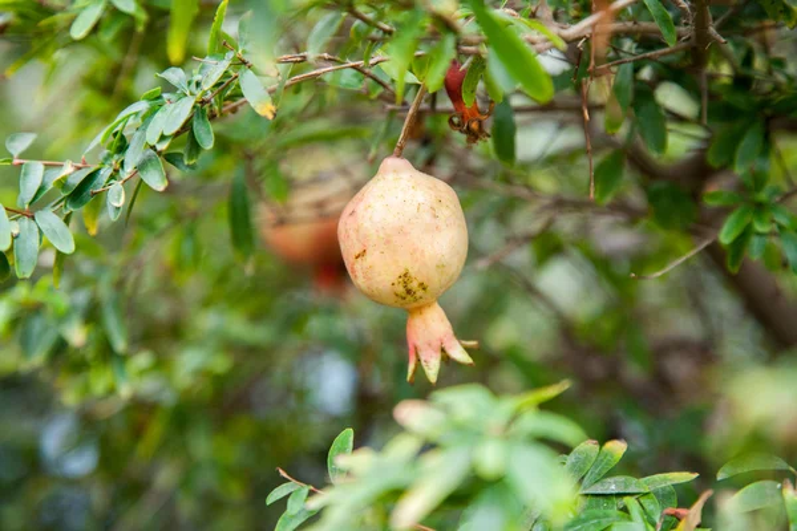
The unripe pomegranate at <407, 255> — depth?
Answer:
Roughly 19.0in.
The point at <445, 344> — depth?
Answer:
Roughly 20.1in.
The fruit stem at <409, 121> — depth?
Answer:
Roughly 19.9in.
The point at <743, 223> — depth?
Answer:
Roughly 23.6in.
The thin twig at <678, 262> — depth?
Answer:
Roughly 22.4in.
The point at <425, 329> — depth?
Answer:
Roughly 20.2in.
